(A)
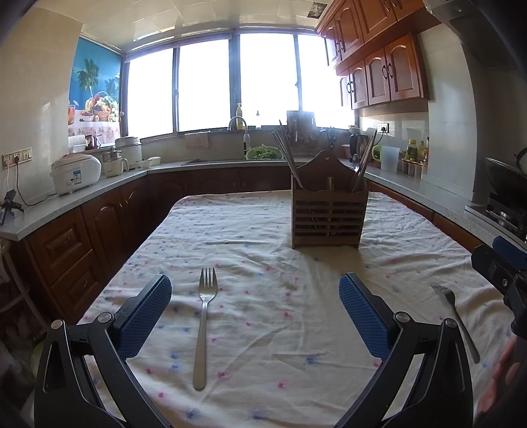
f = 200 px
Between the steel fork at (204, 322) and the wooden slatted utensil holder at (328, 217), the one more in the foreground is the steel fork.
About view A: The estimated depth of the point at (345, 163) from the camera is 1333 mm.
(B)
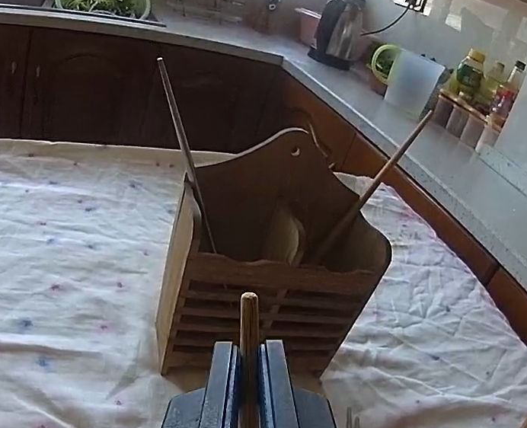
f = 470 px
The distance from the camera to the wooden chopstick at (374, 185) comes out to 370 mm.
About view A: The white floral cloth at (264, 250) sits 384 mm from the camera.
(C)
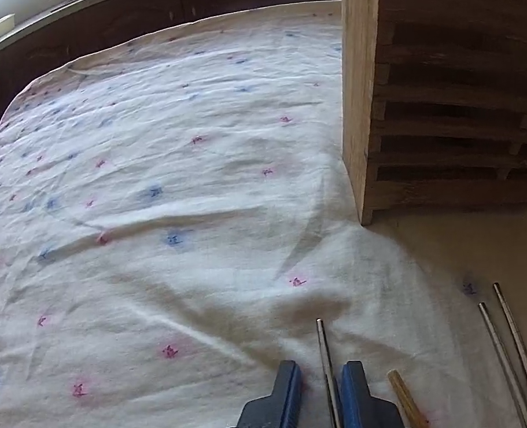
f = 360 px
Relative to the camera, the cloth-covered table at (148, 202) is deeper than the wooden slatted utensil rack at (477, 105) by 76 mm.
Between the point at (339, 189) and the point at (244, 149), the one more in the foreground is the point at (339, 189).
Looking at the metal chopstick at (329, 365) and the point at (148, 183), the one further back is the point at (148, 183).
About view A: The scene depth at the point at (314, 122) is 1621 mm.
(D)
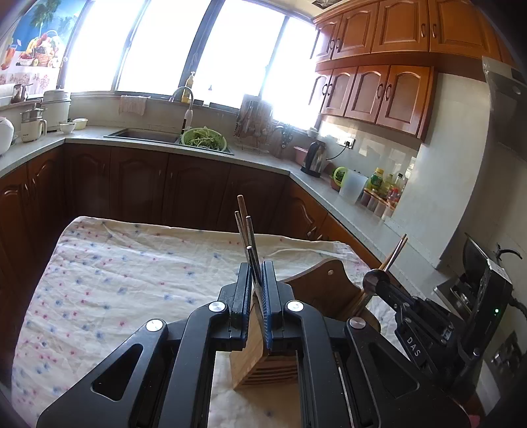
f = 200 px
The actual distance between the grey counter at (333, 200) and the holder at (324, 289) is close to 795 mm.
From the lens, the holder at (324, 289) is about 199 mm away.
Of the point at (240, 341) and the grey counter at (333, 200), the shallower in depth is the point at (240, 341).
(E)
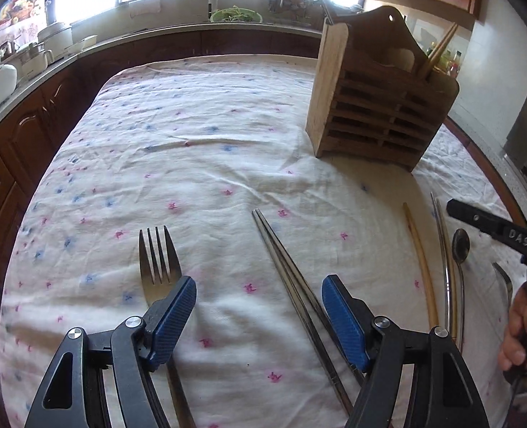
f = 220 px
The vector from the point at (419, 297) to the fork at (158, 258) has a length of 198 mm.
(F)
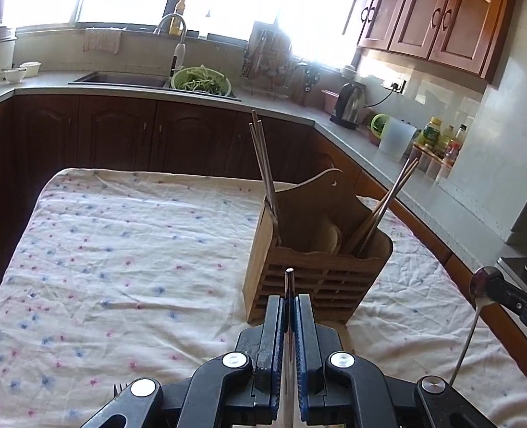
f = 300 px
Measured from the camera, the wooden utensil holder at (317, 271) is 315 mm away.
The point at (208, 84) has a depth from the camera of 1366 mm.
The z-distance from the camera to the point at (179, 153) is 1268 mm.
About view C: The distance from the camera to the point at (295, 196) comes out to 181 mm.
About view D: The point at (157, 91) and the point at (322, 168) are 1491 mm apart.
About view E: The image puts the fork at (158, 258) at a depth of 129 mm.
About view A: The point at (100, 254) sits 855 mm from the camera.
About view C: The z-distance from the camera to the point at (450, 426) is 96 mm.
